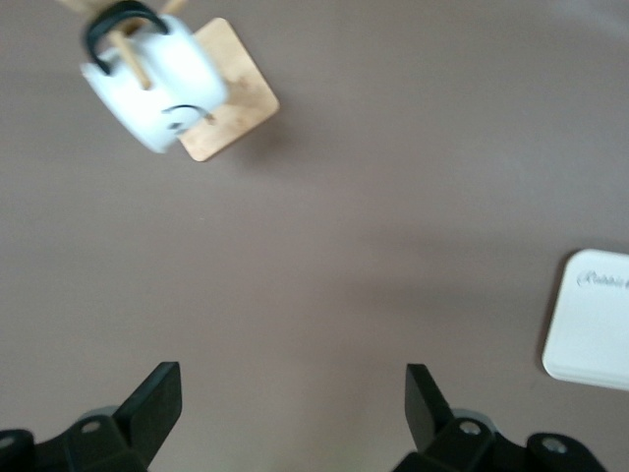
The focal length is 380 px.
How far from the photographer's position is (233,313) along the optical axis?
2.115 feet

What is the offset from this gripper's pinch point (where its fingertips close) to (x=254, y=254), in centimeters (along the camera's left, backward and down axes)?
(9.4, -46.5, -3.9)

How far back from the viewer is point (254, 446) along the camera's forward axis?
0.680m

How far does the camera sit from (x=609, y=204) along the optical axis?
0.600m

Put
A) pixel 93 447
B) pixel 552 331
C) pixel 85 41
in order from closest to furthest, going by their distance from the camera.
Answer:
1. pixel 93 447
2. pixel 85 41
3. pixel 552 331

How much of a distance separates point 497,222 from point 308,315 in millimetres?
344

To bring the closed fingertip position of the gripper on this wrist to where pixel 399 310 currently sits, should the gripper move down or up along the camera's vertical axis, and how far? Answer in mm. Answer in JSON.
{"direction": "down", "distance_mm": 55}

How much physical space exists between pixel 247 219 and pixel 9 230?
0.404m

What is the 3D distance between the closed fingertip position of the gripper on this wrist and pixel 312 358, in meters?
0.507

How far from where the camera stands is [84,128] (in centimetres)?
60.9

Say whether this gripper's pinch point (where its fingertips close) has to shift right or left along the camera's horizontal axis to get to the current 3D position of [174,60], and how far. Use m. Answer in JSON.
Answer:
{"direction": "left", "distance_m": 0.109}

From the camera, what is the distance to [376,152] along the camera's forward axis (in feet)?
1.971

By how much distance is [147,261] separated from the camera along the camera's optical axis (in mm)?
636

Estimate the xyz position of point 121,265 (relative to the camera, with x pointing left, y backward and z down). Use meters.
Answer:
(0.331, -0.638, 0.042)

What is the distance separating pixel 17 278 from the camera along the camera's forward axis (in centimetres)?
64.7

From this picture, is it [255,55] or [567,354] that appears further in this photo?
[567,354]

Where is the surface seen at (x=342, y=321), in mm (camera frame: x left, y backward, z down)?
(-42, -641, 136)

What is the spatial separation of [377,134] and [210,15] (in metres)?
0.314

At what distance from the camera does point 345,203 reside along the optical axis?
613 mm

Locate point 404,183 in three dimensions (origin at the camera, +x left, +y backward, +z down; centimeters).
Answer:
(-13.8, -60.6, -9.0)

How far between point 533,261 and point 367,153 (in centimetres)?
32.2

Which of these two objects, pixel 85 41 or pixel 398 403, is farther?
pixel 398 403

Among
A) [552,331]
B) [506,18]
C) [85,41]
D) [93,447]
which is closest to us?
[93,447]

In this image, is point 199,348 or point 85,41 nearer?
point 85,41

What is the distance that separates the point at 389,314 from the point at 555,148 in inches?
14.54

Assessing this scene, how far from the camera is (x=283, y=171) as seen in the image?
60.9cm

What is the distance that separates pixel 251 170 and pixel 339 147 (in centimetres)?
14.5
